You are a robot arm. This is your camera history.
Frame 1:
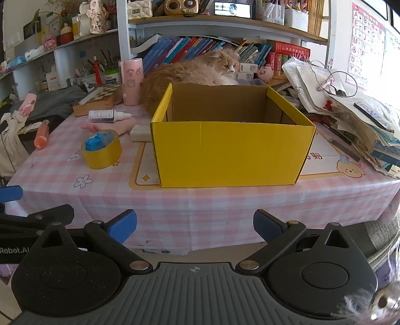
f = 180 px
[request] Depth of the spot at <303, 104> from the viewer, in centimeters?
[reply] 53.2 centimetres
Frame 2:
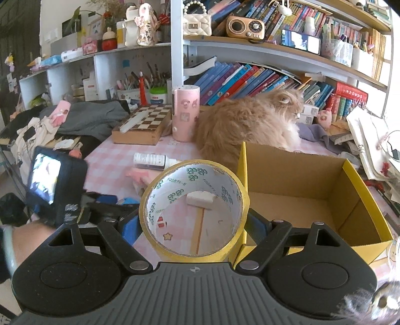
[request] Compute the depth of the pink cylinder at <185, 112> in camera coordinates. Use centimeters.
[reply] 52.6 centimetres
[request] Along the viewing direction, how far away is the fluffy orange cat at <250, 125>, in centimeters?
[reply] 42.4 centimetres
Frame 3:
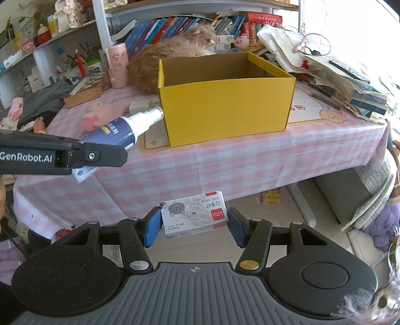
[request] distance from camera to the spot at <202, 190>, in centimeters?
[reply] 41.2 centimetres
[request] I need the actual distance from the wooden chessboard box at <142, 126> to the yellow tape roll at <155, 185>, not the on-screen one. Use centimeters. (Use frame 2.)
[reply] 46.8 centimetres
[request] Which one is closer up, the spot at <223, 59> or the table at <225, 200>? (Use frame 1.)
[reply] the table at <225, 200>
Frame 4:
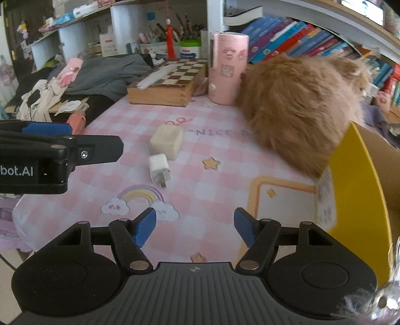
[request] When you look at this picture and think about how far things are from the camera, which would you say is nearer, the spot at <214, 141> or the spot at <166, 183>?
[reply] the spot at <166, 183>
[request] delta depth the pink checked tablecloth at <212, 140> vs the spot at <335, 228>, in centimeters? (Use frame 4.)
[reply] 17.6 centimetres
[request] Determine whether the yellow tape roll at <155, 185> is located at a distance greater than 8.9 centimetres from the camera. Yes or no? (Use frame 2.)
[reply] yes
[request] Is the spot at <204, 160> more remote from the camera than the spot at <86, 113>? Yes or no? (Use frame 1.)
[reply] no
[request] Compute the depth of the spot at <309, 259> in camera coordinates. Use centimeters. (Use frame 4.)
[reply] 5.4 centimetres
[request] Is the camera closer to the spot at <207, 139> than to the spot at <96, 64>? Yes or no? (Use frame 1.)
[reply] yes
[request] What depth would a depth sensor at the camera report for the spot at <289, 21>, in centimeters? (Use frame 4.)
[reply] 39.2 centimetres
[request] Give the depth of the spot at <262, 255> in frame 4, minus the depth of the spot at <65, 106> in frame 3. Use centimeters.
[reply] -53.0 centimetres
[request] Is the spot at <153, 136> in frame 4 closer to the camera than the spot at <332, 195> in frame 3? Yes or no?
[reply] yes
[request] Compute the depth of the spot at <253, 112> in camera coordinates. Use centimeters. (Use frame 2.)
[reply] 45.1 centimetres
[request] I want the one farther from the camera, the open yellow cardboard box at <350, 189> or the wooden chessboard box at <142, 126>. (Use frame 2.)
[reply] the wooden chessboard box
